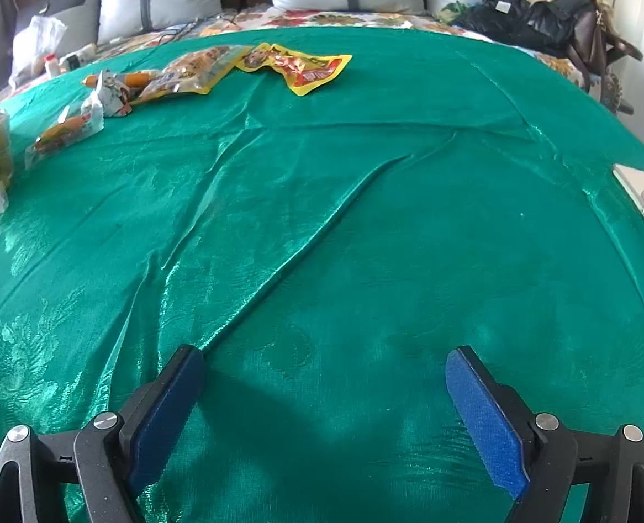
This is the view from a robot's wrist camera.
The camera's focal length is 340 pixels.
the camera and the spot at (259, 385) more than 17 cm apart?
No.
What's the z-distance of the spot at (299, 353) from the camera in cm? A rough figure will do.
Approx. 12 cm.
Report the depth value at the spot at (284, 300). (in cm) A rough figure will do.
Approx. 13 cm.
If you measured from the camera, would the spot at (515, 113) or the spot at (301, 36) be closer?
The spot at (515, 113).
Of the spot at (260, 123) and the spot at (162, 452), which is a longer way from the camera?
The spot at (260, 123).
